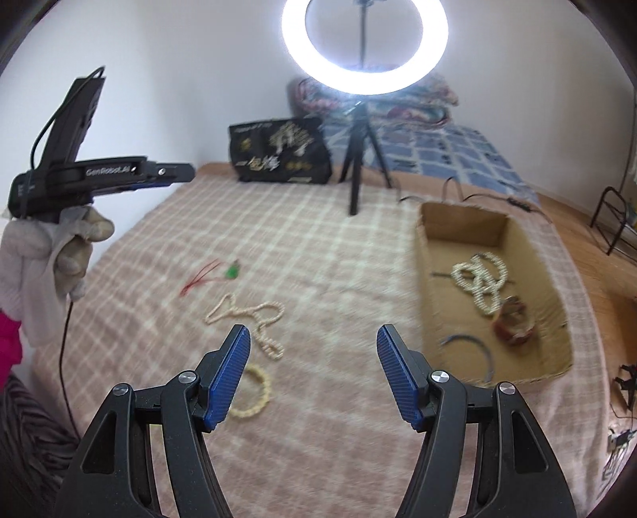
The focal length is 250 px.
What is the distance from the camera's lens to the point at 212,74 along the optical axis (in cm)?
55.0

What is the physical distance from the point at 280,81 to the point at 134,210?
0.868 metres

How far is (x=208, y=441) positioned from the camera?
0.573 ft

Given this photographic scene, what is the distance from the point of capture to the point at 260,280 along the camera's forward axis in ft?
1.058

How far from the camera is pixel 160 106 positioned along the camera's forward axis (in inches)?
17.38

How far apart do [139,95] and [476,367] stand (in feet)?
2.609

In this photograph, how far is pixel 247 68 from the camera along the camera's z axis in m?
0.673

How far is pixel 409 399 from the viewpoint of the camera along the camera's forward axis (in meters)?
0.070

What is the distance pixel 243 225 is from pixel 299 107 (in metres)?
0.942

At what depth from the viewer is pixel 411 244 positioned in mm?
347

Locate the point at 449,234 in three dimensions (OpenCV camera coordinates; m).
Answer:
(0.208, -0.047, 0.334)

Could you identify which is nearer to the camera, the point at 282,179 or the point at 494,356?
the point at 494,356

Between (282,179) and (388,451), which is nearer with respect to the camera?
(388,451)

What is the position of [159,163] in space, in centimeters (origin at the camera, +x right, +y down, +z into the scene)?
(-12.9, -8.4, 16.3)

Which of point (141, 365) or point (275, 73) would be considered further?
point (275, 73)

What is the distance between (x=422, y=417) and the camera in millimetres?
61

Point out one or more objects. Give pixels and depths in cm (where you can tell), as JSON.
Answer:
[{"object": "cardboard box", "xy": [432, 307], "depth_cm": 19.8}, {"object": "black tripod", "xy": [356, 159], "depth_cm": 39.7}, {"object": "thin blue hoop", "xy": [474, 351]}, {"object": "cream bead bracelet", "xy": [255, 393]}, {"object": "red cord", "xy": [231, 272]}, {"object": "black snack bag", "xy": [281, 150], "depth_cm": 48.8}]

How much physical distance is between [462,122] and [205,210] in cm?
154.0
